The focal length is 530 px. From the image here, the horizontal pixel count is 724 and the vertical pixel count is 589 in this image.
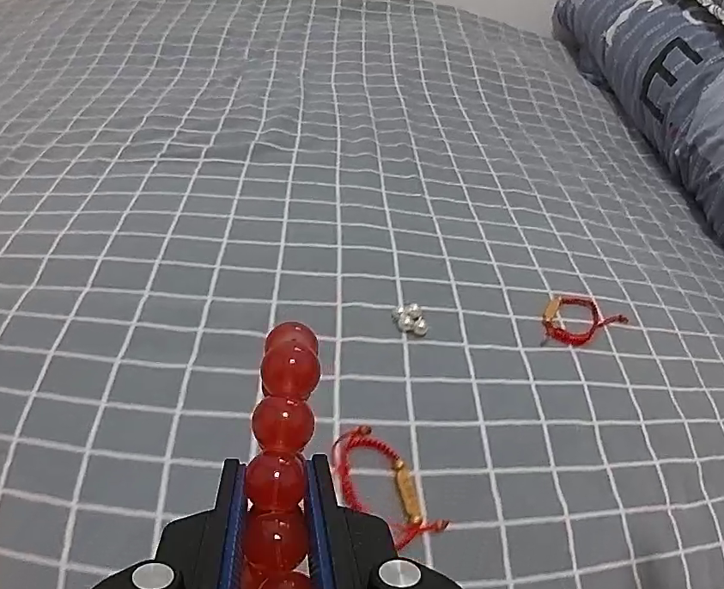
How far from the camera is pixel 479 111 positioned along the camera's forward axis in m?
0.782

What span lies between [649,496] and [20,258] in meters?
0.537

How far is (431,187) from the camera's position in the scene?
0.587 m

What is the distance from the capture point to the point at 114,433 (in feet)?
0.932

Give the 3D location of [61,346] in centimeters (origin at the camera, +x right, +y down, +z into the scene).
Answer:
(-20.8, 3.3, 32.4)

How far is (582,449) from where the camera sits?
34.2 cm

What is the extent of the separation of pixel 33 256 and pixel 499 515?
415mm

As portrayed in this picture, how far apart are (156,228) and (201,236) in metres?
0.043

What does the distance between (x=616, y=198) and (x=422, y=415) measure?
1.673 ft

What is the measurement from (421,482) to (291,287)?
18.8cm

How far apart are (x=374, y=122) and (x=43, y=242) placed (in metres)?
0.448

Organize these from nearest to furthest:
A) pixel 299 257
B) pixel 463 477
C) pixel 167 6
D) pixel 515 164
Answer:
pixel 463 477 < pixel 299 257 < pixel 515 164 < pixel 167 6

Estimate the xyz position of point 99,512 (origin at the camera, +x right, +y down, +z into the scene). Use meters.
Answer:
(-0.141, 0.118, 0.245)

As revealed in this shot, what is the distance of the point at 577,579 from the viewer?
26.9 cm

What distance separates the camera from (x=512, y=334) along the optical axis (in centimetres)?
42.1

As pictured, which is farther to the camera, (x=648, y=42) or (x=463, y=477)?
(x=648, y=42)

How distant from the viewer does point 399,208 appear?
1.767 feet

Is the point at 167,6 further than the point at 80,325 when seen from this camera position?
Yes

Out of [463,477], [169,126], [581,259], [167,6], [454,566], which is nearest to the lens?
[454,566]

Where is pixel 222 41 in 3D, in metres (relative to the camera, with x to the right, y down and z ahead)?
(-0.219, -0.437, 0.807)

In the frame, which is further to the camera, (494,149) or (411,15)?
(411,15)

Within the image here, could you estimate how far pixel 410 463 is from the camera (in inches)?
12.25

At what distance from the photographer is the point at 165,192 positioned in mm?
494
